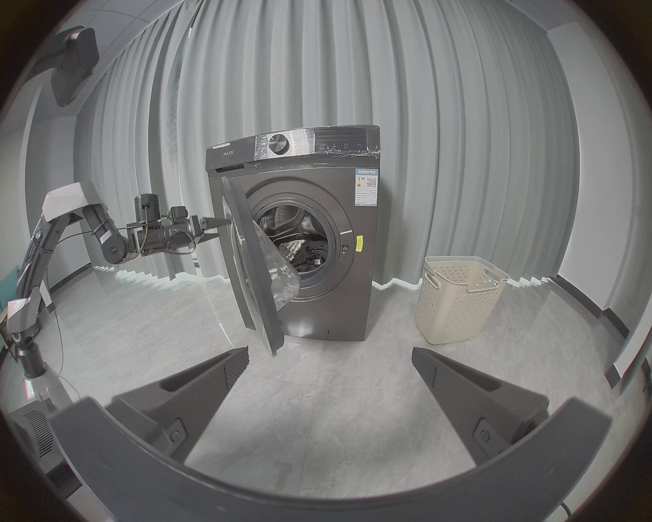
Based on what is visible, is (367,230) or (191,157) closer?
(367,230)

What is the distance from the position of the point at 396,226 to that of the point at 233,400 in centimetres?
120.0

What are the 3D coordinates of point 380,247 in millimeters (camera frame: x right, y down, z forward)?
(343, -83, 1090)

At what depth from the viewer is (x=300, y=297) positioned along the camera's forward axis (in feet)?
2.287

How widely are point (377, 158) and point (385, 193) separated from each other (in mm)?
550

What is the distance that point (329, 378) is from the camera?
61.6cm

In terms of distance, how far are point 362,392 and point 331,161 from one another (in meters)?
0.788

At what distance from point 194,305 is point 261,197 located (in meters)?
0.971

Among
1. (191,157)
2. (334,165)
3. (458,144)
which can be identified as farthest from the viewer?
(191,157)

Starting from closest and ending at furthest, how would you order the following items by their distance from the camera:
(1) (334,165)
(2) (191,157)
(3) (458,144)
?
(1) (334,165) < (3) (458,144) < (2) (191,157)

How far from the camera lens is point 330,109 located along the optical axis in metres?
0.798

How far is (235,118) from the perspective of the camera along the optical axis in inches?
33.75

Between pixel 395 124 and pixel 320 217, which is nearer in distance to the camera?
pixel 320 217

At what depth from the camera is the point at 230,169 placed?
0.517m

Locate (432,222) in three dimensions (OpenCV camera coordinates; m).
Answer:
(0.674, -0.241, 1.015)

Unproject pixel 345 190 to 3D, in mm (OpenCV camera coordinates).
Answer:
(55, -209, 507)

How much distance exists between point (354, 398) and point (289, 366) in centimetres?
29.5

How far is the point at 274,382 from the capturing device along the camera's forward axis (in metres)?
0.595

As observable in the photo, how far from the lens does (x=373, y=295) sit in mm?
1123

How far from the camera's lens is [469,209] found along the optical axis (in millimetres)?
925

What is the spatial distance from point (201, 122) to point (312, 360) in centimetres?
156.6

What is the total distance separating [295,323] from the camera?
0.759 meters

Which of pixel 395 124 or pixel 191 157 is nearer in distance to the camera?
pixel 395 124
